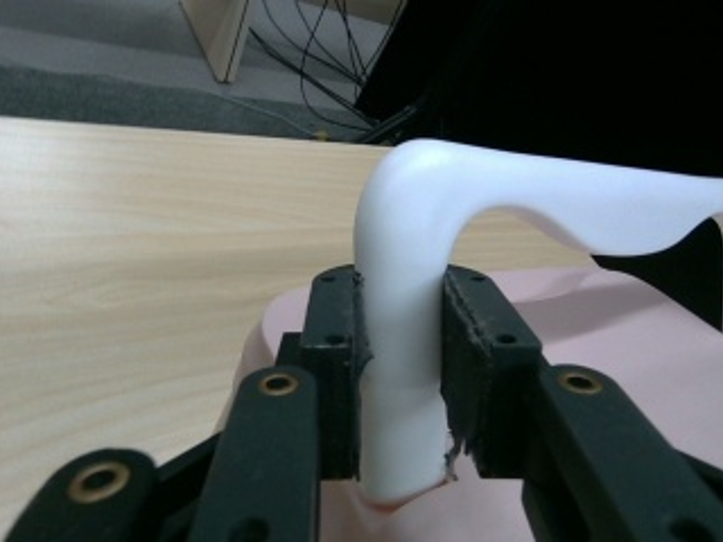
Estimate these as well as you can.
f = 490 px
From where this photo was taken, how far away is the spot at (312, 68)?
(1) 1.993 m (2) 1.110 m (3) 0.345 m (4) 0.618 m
(1) 1.993 m
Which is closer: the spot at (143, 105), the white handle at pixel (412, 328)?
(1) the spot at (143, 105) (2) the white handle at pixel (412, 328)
(2) the white handle at pixel (412, 328)
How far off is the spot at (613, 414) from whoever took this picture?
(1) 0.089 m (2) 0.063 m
(2) 0.063 m
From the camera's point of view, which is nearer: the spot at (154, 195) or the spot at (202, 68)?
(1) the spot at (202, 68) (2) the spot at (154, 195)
(2) the spot at (154, 195)
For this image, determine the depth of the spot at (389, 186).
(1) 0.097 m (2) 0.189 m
(1) 0.097 m
